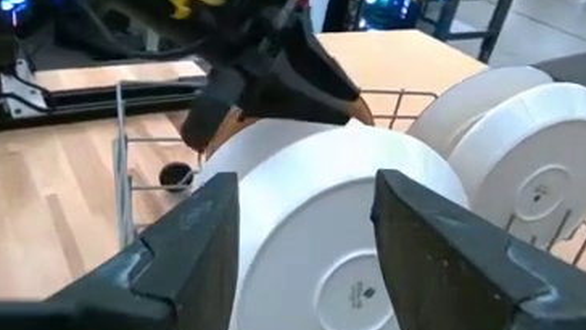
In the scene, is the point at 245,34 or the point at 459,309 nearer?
the point at 459,309

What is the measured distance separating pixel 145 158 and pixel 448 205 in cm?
68.5

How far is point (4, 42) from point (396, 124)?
635mm

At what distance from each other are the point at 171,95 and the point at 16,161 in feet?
0.943

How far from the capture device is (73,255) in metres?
0.561

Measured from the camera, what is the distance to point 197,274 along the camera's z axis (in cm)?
7.3

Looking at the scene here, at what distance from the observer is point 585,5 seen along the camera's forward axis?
17.316 feet

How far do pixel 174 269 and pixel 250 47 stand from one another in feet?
1.000

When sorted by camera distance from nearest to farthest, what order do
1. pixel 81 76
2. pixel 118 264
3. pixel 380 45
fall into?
pixel 118 264, pixel 81 76, pixel 380 45

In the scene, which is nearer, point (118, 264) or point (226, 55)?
point (118, 264)

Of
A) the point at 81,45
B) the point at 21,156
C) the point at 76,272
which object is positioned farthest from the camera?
the point at 81,45

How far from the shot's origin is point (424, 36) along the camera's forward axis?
1.491m

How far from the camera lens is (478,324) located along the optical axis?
2.78 inches

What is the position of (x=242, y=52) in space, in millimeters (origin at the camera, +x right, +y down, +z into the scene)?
(-36, -79, 357)

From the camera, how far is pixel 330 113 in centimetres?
38.3

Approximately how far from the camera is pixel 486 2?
12.456ft

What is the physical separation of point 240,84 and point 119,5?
0.116 metres

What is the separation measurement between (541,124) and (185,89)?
0.588 metres

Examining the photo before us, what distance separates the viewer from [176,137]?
0.769m

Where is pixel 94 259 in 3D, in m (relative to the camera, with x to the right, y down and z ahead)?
(-0.216, 0.102, 0.561)

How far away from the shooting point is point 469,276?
7.2 cm

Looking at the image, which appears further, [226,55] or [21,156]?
[21,156]

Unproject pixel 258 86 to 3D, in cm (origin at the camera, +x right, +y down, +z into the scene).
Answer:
(-2.4, -5.3, 34.8)
